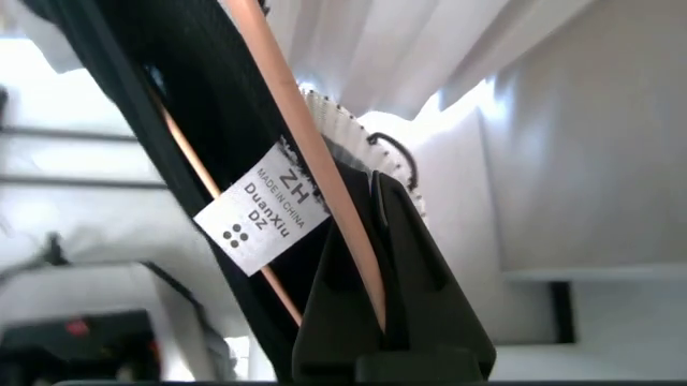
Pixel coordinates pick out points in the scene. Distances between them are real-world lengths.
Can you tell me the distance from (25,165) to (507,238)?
1.56 m

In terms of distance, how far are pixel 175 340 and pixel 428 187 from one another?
96.0 centimetres

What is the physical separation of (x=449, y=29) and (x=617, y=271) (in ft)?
2.54

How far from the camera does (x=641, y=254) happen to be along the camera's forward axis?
2.819 feet

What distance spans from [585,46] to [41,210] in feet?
5.37

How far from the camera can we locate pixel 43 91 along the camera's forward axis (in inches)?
39.48

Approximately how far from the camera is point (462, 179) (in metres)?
1.36

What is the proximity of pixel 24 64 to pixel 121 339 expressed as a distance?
86.4 centimetres

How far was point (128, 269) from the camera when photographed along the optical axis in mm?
767

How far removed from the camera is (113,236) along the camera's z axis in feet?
3.21

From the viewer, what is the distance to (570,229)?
1.04m

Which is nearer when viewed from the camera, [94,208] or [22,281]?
[22,281]

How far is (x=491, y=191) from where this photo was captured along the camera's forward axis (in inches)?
53.99

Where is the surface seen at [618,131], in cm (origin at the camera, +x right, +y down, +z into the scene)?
(75.1, -17.1, 92.0)

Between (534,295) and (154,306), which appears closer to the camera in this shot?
(154,306)

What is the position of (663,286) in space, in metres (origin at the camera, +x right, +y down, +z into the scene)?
(0.861, 0.245, 0.907)

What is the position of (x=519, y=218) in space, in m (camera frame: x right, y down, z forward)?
(0.641, 0.084, 1.237)

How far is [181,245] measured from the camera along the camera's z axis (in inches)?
40.16

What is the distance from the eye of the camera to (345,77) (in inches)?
39.93

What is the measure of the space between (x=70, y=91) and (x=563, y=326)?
1.79m

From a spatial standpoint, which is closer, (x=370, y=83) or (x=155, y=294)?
(x=155, y=294)
